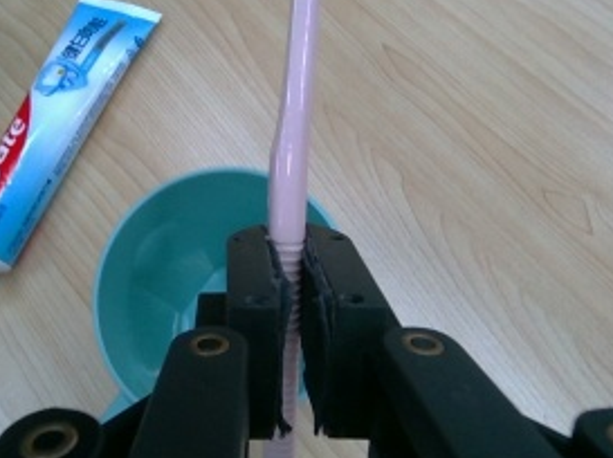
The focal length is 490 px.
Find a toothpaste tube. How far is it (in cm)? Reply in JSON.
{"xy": [108, 28], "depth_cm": 30.9}
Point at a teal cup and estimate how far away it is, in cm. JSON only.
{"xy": [165, 252], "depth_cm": 20.3}
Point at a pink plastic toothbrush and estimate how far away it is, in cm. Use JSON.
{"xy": [290, 151], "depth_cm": 9.3}
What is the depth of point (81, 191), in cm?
29.1
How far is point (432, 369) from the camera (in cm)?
6.5
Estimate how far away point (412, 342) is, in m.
0.072
